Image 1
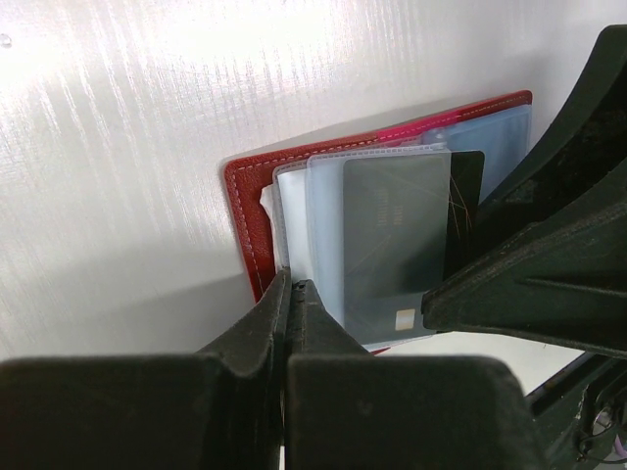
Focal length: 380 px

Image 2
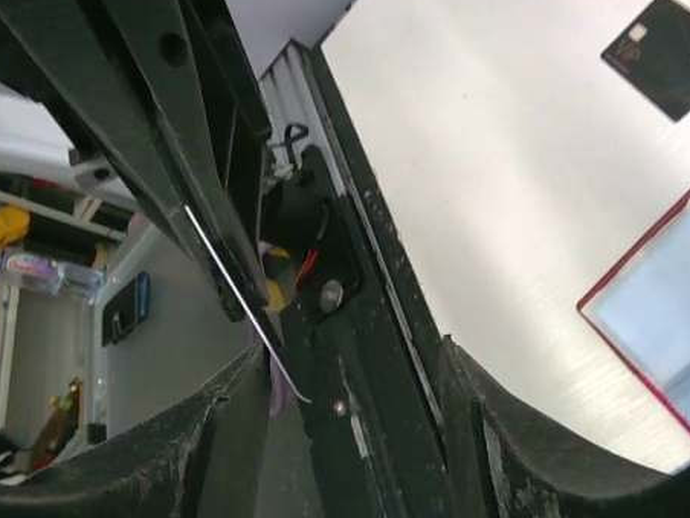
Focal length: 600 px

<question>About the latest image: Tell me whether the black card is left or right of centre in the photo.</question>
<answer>right</answer>
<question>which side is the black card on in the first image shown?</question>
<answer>right</answer>
